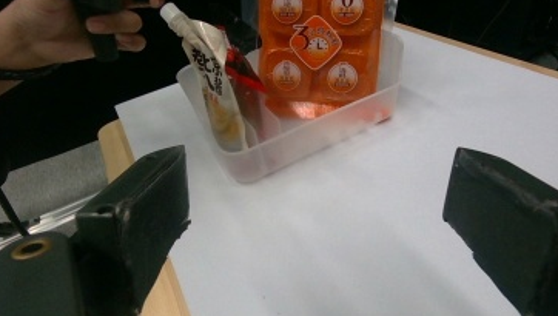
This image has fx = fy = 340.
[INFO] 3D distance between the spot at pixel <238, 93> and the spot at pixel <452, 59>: 34 centimetres
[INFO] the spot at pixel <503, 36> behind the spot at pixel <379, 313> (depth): 116 centimetres
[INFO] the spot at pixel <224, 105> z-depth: 32 centimetres
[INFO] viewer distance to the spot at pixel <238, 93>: 35 centimetres
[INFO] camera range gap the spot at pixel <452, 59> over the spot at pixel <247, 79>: 17 centimetres
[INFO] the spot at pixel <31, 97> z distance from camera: 108 centimetres
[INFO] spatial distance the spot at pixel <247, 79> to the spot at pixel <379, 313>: 23 centimetres
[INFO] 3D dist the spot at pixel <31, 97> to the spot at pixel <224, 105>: 107 centimetres
